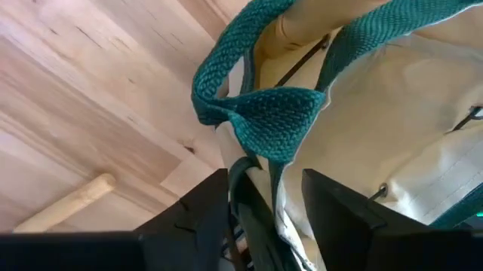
Please tell me how far I should go up or down in the gripper's frame to center on the bag at x=281, y=138. (Unit: centimetres)
Answer: up by 3 cm
how far ahead along the gripper direction is the wooden handle at x=99, y=187
(Unit: centimetres)
Answer: approx. 9 cm
Please tell me if, in the camera image, the end effector must shift up or down to be aimed at the wooden handle at x=99, y=187.
Answer: down
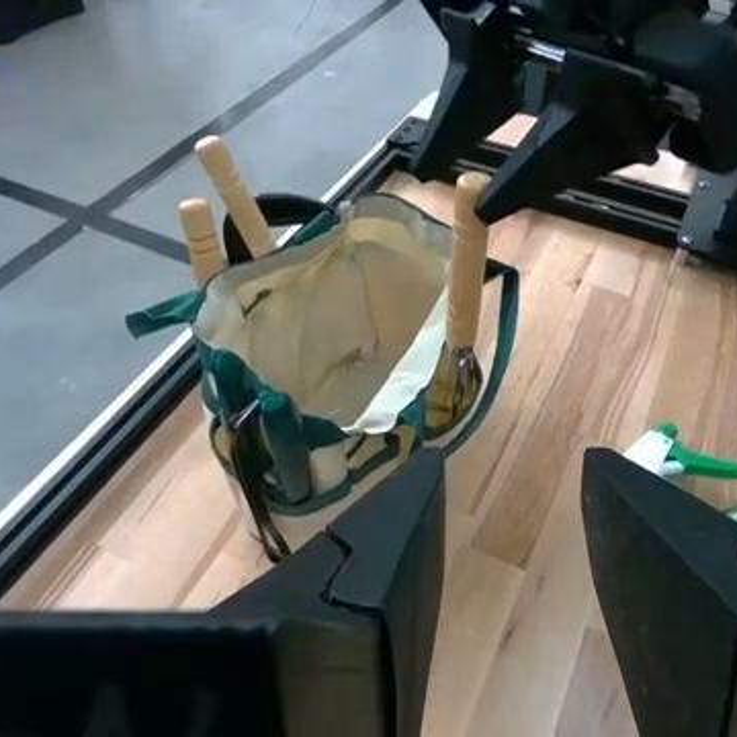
how far ahead along the gripper direction is the bag at x=318, y=320
(Unit: centimetres)
Answer: approx. 35 cm
Please tell me if, in the camera image, the end effector must shift up or down to be aimed at the wooden tool handle at x=467, y=228.
Answer: up
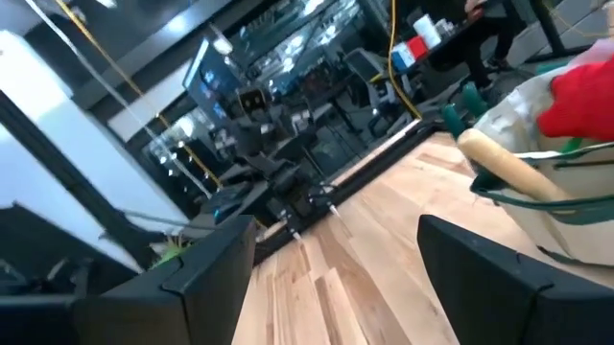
how far ahead along the gripper direction is the bag at x=568, y=226
(Unit: centimetres)
Answer: approx. 11 cm
Please tell me if, in the camera image, the end effector must shift up or down to be aimed at the bag at x=568, y=226.
Answer: down
